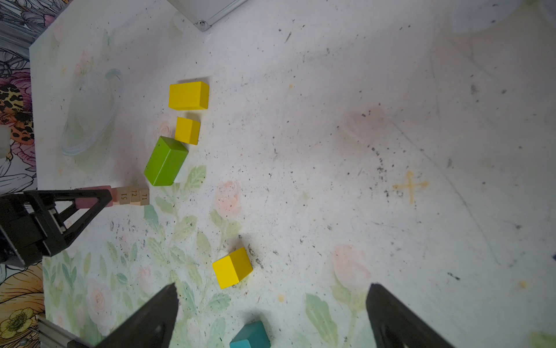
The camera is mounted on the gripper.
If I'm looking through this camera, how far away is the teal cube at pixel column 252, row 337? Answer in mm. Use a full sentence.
From the lens, the teal cube at pixel column 252, row 337 is about 217 mm away.
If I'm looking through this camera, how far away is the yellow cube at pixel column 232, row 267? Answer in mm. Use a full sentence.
From the lens, the yellow cube at pixel column 232, row 267 is about 216 mm away.
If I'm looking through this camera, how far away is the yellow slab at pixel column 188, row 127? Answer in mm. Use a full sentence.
From the lens, the yellow slab at pixel column 188, row 127 is about 262 mm away.
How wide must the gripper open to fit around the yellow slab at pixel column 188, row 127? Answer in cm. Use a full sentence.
The width across the yellow slab at pixel column 188, row 127 works out to 3.3 cm.
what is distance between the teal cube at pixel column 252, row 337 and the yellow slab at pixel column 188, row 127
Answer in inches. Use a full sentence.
Taking depth into account, the teal cube at pixel column 252, row 337 and the yellow slab at pixel column 188, row 127 are 9.9 in apart.
